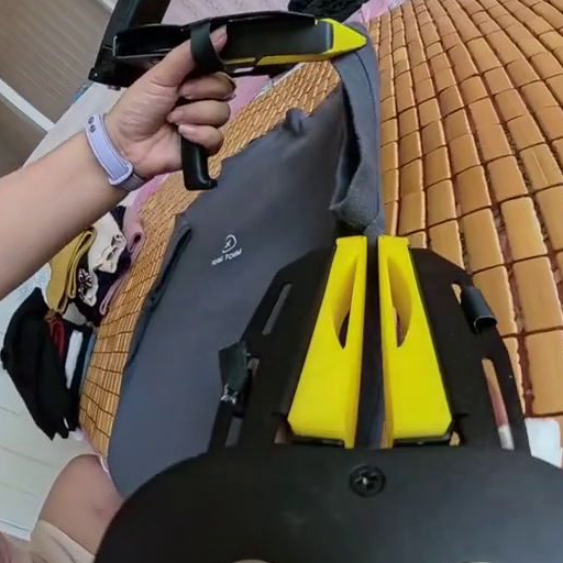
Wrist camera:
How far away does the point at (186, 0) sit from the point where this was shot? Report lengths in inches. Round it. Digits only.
45
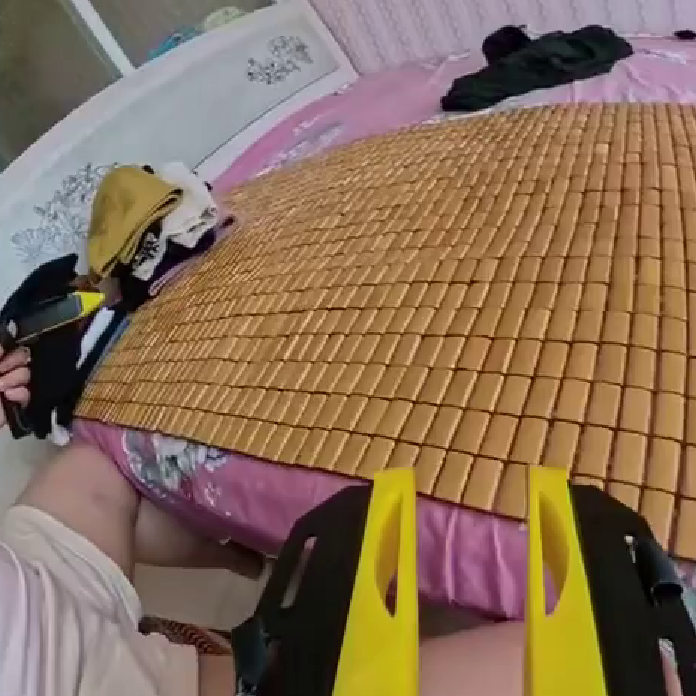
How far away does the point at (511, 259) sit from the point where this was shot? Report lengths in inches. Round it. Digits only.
15
